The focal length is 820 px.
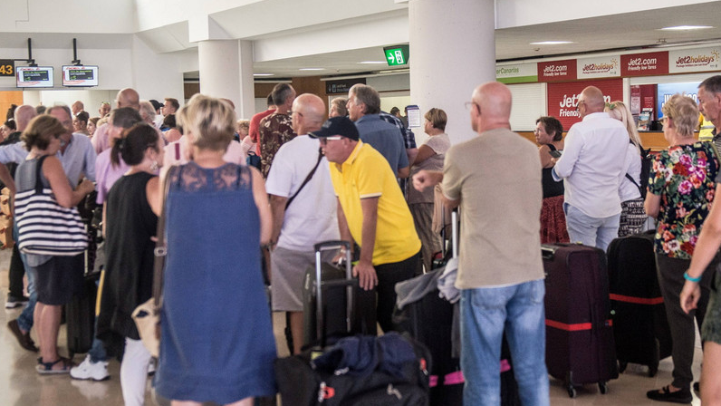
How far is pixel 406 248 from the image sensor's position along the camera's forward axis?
4.18 m

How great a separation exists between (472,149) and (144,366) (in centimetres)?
206

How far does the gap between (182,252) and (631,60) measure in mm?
12807

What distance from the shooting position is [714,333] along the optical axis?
2.96m

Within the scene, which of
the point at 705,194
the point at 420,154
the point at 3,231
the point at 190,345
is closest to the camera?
the point at 190,345

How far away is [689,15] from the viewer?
876cm

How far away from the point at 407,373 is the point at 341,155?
1358mm

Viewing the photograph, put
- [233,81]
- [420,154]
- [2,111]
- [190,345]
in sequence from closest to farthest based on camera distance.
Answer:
[190,345]
[420,154]
[233,81]
[2,111]

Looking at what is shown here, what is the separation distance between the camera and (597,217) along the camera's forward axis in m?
5.30

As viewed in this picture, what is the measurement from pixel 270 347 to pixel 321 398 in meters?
0.29

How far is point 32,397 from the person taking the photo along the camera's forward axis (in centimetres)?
495

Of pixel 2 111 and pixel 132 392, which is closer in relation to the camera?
pixel 132 392

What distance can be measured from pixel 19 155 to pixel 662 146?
10.3 metres

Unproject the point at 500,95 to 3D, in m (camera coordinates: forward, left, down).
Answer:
(3.24, -0.56, -0.43)

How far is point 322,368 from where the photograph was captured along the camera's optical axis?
2.94m

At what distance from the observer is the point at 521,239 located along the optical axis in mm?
3214

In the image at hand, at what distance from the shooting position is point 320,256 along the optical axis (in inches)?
137

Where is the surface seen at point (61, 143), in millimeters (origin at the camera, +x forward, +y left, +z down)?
(5182, 1834, -368)

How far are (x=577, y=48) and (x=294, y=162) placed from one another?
10972mm

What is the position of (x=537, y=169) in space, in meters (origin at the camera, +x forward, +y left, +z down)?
(3.30, -0.72, -0.14)

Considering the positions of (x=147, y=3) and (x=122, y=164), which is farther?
(x=147, y=3)

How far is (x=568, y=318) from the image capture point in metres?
4.31
